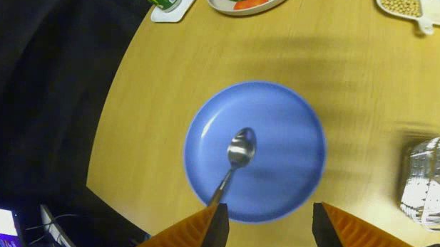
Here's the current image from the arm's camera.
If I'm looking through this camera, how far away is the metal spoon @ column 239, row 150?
It's roughly 32.0 cm from the lens.
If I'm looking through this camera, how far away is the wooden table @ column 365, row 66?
It's roughly 27.1 cm from the lens.
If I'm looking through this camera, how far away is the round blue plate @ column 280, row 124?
It's roughly 31.1 cm from the lens.
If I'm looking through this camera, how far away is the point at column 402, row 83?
It's roughly 23.7 cm from the lens.
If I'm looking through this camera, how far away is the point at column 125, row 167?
It's roughly 47.8 cm from the lens.
